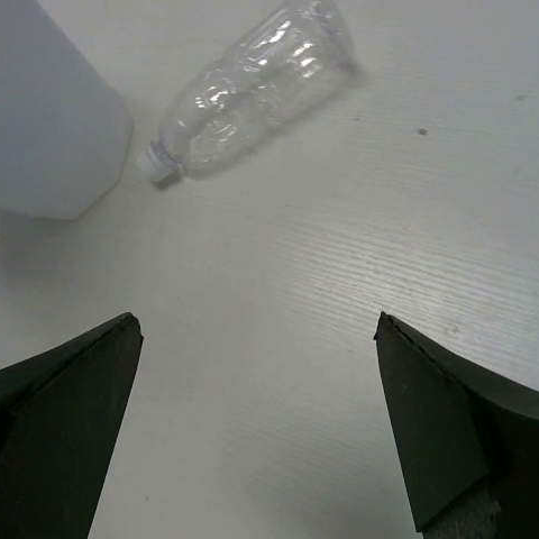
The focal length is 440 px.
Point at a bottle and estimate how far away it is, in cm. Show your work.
Position in the image: (292, 62)
Opposite edges: (150, 178), (342, 20)
Size in pixels = √((342 - 150)² + (178 - 20)²) = 249 px
Real size ≈ 20.8 cm
Distance from the camera = focal length × real size / size in pixels = 440 × 20.8 / 249 = 36.8 cm
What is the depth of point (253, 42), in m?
0.346
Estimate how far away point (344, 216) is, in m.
0.353
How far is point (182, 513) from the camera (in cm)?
34.1
